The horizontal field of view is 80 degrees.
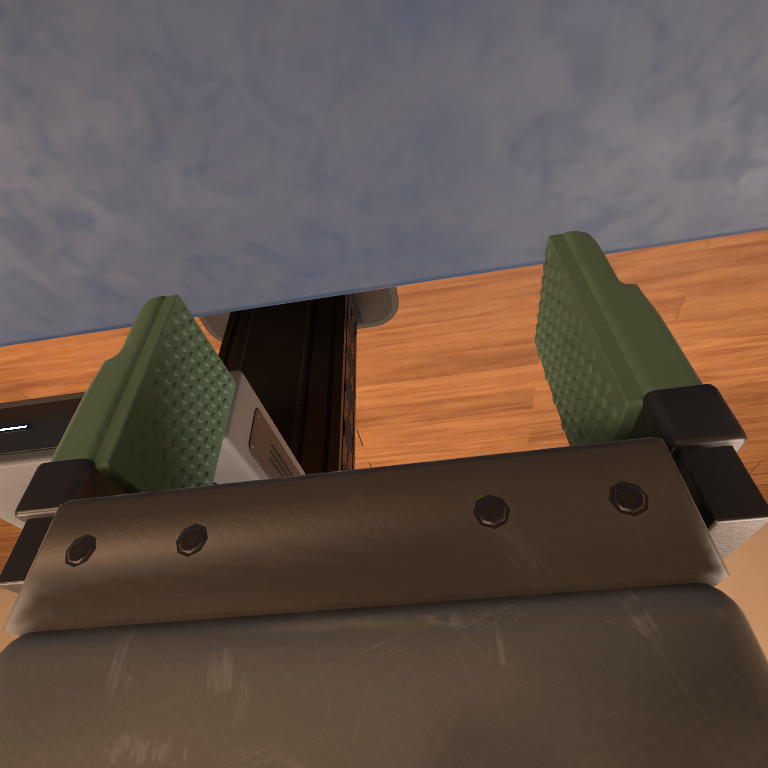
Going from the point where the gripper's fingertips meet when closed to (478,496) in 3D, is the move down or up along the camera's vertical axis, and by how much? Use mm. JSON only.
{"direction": "down", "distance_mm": 34}

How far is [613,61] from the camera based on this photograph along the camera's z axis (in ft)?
0.796

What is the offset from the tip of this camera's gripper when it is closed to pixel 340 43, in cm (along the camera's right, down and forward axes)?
(-1.8, -15.6, 10.3)

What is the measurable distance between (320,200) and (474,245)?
112 mm

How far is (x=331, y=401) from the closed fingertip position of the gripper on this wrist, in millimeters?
652

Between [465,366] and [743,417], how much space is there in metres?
1.229

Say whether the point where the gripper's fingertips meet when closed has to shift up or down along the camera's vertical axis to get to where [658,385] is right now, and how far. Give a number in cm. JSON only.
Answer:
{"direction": "down", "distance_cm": 1.9}

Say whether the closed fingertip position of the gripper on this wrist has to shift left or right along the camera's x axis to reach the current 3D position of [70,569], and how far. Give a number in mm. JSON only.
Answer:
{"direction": "left", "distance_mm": 42}

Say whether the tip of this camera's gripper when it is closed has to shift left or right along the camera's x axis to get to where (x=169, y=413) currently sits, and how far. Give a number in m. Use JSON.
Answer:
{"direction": "left", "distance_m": 0.047}

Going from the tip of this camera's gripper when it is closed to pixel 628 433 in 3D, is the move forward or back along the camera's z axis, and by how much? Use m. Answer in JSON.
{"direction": "back", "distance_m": 0.046}

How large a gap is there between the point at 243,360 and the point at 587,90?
0.732 m

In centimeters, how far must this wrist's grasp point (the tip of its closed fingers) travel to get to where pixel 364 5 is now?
19.0

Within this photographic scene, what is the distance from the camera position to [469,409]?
5.773ft

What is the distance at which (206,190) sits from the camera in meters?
0.291

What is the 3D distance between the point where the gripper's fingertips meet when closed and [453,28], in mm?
193

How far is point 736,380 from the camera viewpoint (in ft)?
5.470

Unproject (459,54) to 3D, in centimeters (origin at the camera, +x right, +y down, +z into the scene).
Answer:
(3.9, -17.2, 23.8)

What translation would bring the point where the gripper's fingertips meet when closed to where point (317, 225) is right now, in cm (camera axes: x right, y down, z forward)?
(-4.1, -9.0, 18.1)

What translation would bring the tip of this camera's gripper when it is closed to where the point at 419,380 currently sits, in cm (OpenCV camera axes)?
(13.0, 0.6, 148.8)

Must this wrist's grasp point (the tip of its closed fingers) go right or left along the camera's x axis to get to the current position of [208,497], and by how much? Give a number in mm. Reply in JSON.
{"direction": "left", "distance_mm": 23}
